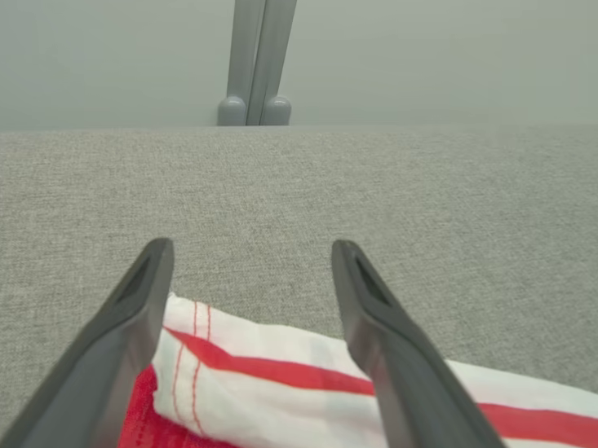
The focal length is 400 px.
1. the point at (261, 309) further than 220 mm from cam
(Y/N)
N
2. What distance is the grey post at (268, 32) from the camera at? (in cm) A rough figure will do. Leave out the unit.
51
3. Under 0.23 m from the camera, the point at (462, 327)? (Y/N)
Y
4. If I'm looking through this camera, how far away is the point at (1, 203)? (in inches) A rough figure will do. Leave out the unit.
7
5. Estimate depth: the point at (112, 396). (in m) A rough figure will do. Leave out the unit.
0.06
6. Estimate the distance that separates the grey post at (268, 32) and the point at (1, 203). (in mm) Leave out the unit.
426
